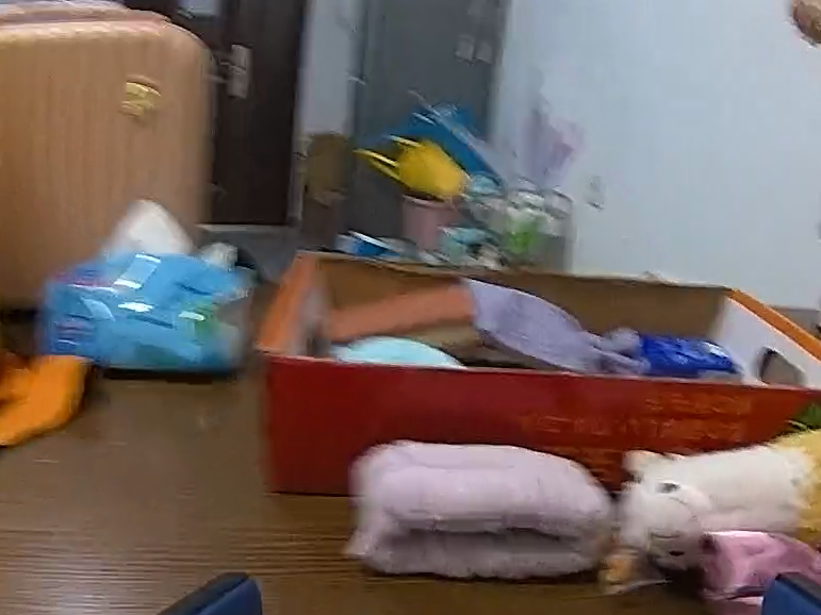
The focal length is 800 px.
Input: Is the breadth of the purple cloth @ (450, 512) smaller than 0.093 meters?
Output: Yes.
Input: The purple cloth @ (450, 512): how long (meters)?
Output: Probably 0.11 meters.
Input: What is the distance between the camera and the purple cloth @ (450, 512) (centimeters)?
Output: The camera is 32 centimeters from the purple cloth @ (450, 512).
